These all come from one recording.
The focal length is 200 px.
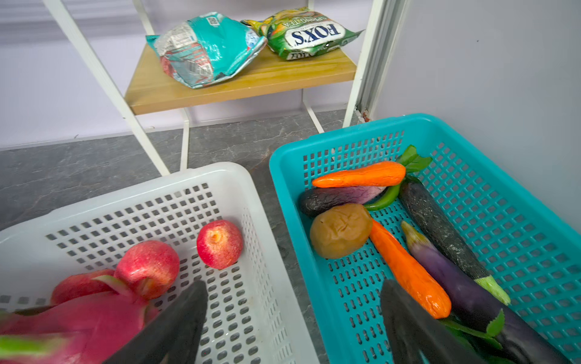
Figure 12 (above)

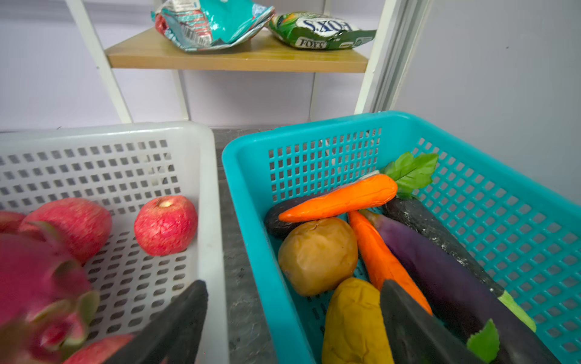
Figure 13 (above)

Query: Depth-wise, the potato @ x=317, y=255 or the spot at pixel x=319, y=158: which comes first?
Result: the potato @ x=317, y=255
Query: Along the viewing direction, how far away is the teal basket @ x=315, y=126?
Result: 22.2 cm
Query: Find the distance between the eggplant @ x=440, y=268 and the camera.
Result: 16.8 cm
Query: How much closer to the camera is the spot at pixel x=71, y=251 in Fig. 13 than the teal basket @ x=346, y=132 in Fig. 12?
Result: 11.8 cm
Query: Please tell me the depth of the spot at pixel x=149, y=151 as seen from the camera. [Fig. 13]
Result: 19.9 cm
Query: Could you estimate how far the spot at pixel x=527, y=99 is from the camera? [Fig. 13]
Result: 24.1 cm
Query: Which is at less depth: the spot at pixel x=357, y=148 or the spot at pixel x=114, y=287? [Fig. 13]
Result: the spot at pixel x=114, y=287
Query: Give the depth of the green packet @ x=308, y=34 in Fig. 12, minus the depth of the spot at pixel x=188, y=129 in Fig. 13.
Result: 7.9 cm
